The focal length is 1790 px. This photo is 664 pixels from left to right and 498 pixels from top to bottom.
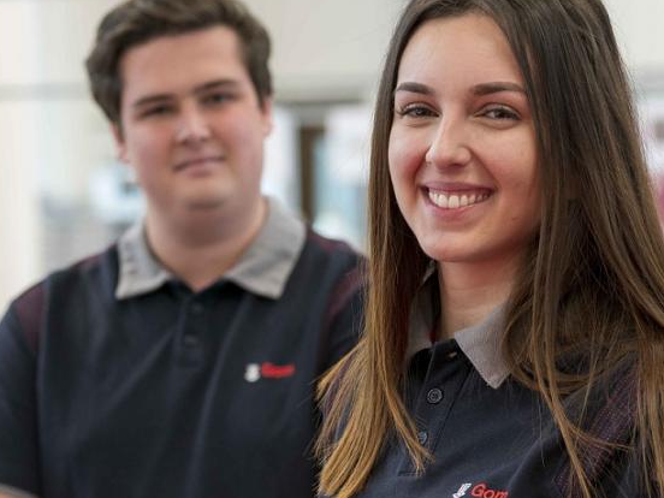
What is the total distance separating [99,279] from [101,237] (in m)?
5.08

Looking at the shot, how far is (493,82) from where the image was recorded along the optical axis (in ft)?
4.49

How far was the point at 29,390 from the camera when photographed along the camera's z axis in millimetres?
2077

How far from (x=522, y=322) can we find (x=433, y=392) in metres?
0.12

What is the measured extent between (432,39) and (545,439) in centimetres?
33

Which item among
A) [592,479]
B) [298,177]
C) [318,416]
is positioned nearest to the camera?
[592,479]

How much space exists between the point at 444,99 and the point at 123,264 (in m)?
0.84

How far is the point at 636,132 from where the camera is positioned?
1.39m

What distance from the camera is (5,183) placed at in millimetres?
9183

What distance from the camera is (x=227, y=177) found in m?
2.13

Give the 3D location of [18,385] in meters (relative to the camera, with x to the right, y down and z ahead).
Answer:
(-0.36, 0.16, 2.07)

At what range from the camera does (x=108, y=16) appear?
221 cm

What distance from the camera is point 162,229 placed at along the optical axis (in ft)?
7.08

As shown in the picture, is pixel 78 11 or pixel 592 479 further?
pixel 78 11

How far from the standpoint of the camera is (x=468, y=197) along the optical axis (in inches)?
54.9

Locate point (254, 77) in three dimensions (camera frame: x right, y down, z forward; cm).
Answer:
(-10, -21, 223)

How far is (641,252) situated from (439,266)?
250 mm

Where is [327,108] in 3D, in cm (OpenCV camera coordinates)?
(-2, -61, 785)

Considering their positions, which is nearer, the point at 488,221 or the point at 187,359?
the point at 488,221

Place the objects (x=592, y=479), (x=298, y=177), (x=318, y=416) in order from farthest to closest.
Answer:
(x=298, y=177) → (x=318, y=416) → (x=592, y=479)

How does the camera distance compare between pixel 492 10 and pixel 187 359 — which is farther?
pixel 187 359

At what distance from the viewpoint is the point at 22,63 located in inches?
363

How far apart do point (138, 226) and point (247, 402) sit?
33cm
